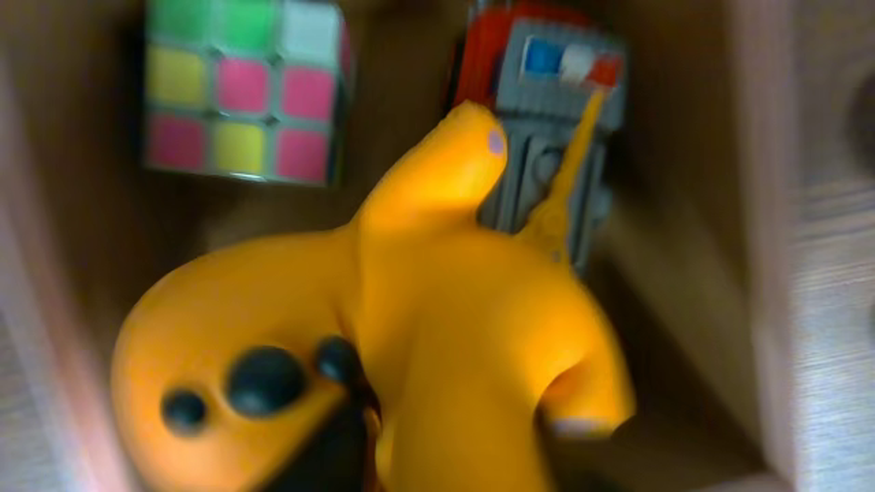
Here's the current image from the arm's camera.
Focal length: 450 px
> If this image were projected onto a thin translucent screen, which side of the colourful puzzle cube at (250, 56) would the orange toy at (414, 291) seem to be on, left or right, to someone standing behind the screen?
left
> Someone ordered these by distance from the lens, farthest first: the orange toy at (414, 291), then the colourful puzzle cube at (250, 56). Is that wrong or correct?
wrong
> Shifting my gaze from the orange toy at (414, 291) to the colourful puzzle cube at (250, 56) in this shot, do my eyes move right or left?
left
